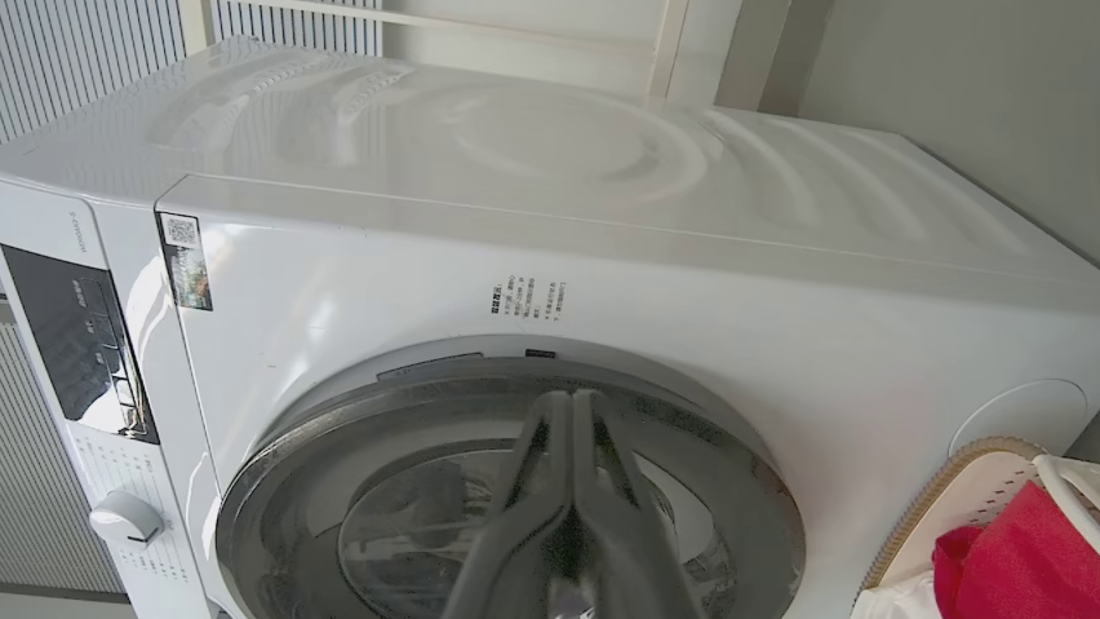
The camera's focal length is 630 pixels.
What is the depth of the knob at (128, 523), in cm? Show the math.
True size ≈ 5.2 cm
Edge pixels: (100, 501), (150, 540)
Apparent size = √((150 - 100)² + (540 - 501)²) = 63 px
Distance from the camera = focal length · true size / apparent size = 630 · 5.2 / 63 = 52.0 cm
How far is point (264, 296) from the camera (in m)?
0.428
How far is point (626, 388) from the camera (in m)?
0.413
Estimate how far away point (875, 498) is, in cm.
54.1
